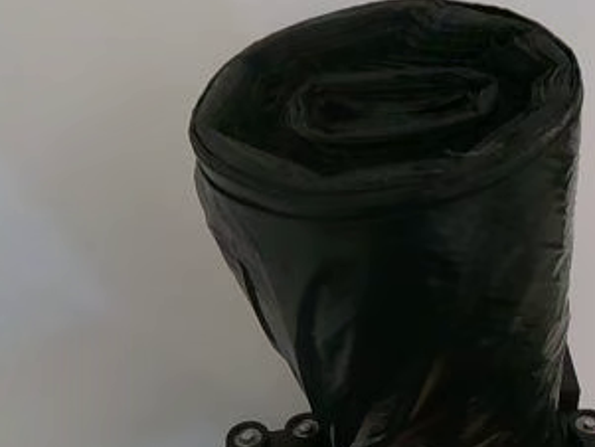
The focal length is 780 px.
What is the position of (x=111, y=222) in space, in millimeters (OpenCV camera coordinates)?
(-36, 0, 161)

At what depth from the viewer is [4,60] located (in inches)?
5.71

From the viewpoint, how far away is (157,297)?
0.557ft

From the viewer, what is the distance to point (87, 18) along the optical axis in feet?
0.49

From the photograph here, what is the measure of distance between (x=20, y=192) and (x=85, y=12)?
3.5 centimetres

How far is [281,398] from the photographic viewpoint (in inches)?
7.54

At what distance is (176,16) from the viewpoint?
6.18 inches

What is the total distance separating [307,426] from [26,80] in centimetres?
8.2

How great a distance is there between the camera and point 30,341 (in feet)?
0.52

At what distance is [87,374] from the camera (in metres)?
0.17

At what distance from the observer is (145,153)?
16.1cm

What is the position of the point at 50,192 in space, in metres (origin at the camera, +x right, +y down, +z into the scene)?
(-0.045, -0.005, 0.154)

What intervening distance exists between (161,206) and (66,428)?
0.05m

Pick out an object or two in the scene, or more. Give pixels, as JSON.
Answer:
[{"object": "garbage bag", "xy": [400, 208]}]
